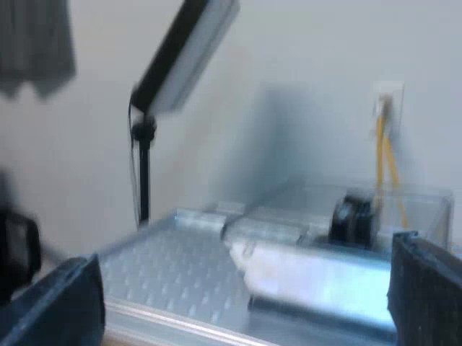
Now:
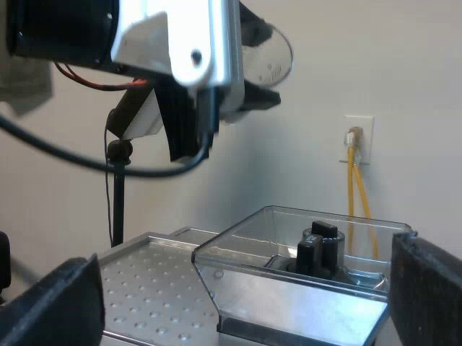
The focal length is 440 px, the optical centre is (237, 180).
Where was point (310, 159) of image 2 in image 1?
[337, 130]
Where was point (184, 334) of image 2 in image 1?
[215, 312]
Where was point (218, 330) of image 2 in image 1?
[249, 309]
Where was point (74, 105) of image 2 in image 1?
[97, 84]
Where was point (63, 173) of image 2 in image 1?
[90, 152]
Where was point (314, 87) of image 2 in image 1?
[340, 54]
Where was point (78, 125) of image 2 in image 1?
[102, 104]
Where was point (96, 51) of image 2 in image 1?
moved
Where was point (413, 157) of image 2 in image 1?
[447, 124]
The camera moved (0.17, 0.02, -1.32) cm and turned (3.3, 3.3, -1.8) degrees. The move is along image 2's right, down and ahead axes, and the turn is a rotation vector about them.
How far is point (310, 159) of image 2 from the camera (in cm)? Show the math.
In image 1: (337, 130)
Lens distortion: small
Corrected for the turn = (337, 130) rotated by (-3.3, -3.3, 1.8) degrees = (311, 159)
Parallax in x = 311 - 310 = 1 px, too small to triangulate
Depth by eye ≈ 118.5 cm
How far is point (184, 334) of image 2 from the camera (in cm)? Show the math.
In image 1: (215, 312)
Lens distortion: small
Corrected for the turn = (215, 312) rotated by (-3.3, -3.3, 1.8) degrees = (184, 340)
Parallax in y = 340 - 334 = 6 px, too small to triangulate
Depth by eye ≈ 30.7 cm
